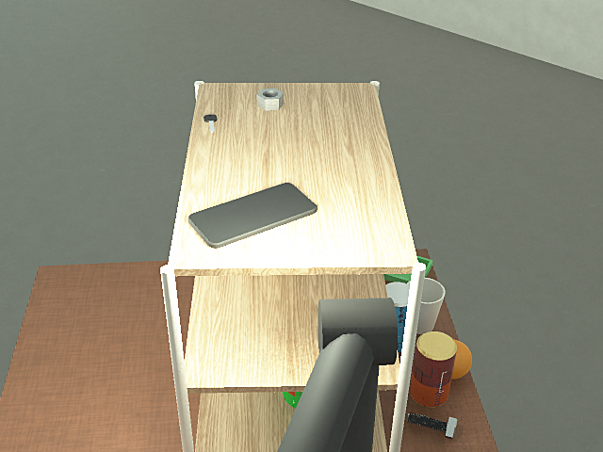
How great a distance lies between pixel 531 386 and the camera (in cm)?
224.6

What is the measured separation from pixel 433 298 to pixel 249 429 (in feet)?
1.437

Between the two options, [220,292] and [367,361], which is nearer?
[367,361]

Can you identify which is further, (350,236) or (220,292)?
(220,292)

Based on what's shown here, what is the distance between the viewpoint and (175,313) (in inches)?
37.89

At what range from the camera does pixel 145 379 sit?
4.452ft

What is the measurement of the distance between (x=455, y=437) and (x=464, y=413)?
0.054 meters

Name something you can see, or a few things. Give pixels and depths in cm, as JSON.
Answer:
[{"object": "nut", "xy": [269, 99], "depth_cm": 124.4}, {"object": "phone", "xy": [251, 215], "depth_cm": 100.6}, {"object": "can", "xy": [432, 368], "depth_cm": 125.3}, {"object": "bolt", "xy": [434, 424], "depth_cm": 125.8}]

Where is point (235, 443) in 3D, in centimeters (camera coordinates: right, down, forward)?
(-10.6, 34.7, 123.5)

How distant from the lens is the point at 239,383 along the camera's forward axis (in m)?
1.059

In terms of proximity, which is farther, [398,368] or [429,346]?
[429,346]

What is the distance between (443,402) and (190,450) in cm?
44.5

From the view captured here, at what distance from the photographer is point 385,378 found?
1.071 metres

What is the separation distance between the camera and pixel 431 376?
1.264 metres

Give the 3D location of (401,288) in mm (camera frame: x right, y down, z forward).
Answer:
(179, 112, 1374)

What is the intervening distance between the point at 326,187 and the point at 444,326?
52.5 cm

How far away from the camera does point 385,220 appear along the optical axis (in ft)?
3.326

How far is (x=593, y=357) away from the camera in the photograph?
2.343 meters
